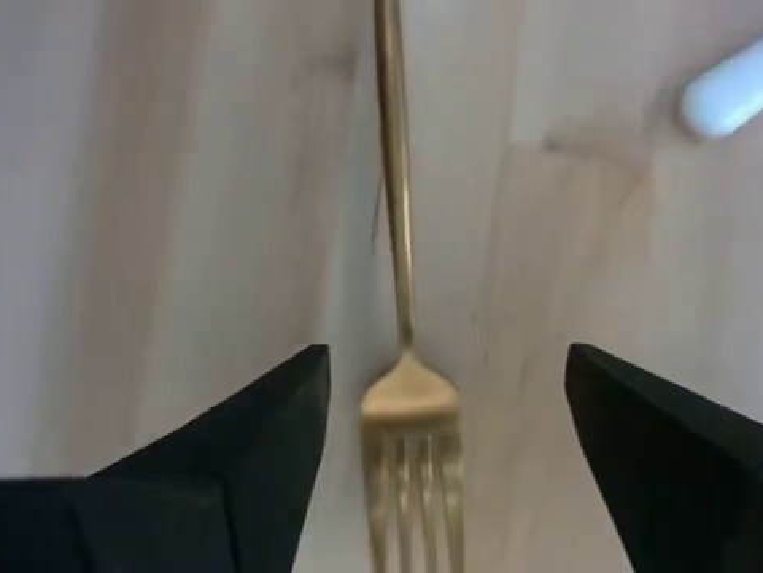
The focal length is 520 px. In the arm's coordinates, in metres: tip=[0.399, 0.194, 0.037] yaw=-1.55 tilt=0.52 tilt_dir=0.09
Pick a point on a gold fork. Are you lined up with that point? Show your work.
Gold fork: at (409, 403)
Where the gripper would land: (455, 370)
Gap right in the image ≈ -0.012 m
Gap up in the image ≈ -0.009 m
Image right, in the arm's axes = (cos(yaw), sin(yaw)) = (cos(-1.55), sin(-1.55)) = (0.021, -1.000)
Image up, in the arm's axes = (-sin(yaw), cos(yaw)) = (1.000, 0.021)
Move = gap right × image right + gap up × image up = -0.012 × (0.021, -1.000) + (-0.009) × (1.000, 0.021) = (-0.009, 0.012) m
Goal = tip + move = (0.399, 0.194) + (-0.009, 0.012) = (0.390, 0.206) m
Distance to move = √((-0.009)² + 0.012²) = 0.015 m
Lined up (within 0.02 m)? 0.015 < 0.02, so yes
